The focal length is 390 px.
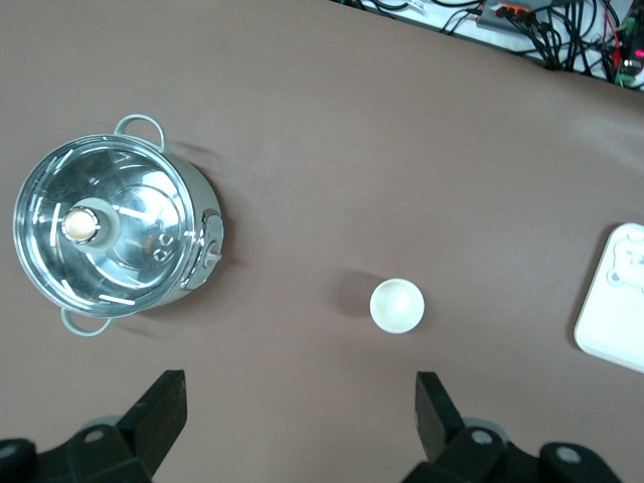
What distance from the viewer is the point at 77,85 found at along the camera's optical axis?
640 mm

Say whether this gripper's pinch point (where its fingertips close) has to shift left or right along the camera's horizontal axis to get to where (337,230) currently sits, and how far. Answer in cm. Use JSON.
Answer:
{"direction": "right", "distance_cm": 3.1}

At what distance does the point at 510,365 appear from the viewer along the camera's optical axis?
0.640 m

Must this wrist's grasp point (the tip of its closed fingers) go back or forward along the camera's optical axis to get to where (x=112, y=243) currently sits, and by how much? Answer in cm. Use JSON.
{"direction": "forward", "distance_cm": 31.5}

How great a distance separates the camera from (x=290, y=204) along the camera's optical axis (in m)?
0.640

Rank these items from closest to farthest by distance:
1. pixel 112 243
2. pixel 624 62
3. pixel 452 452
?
pixel 452 452 < pixel 112 243 < pixel 624 62

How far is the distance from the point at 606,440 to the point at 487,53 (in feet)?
2.183

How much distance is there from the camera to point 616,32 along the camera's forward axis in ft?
2.052

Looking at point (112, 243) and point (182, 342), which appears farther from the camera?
point (182, 342)

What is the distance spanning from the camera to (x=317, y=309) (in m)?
0.643

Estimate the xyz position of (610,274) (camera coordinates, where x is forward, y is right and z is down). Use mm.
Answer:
(630, 465, 46)

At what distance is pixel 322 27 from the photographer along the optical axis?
2.079 feet

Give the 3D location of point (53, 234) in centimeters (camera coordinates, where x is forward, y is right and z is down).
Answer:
(53.4, -37.5, -1.5)

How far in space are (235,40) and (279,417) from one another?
0.626 metres

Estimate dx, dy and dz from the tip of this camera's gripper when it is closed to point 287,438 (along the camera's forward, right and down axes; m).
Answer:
(0.484, -0.053, 0.259)

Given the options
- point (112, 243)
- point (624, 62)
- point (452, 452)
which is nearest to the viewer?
point (452, 452)

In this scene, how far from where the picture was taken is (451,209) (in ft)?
2.089

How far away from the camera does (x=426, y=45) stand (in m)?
0.632

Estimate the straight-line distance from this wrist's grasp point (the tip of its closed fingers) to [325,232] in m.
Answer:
0.484

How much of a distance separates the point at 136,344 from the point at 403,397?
0.453 meters

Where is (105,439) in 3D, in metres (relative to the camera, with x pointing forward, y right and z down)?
(0.106, -0.061, 0.053)

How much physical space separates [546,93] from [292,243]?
482 millimetres

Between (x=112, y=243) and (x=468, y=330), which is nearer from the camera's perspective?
(x=112, y=243)

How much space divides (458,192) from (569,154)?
0.192m

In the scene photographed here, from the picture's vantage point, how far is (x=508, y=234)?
636 mm

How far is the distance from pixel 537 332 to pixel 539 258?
123 mm
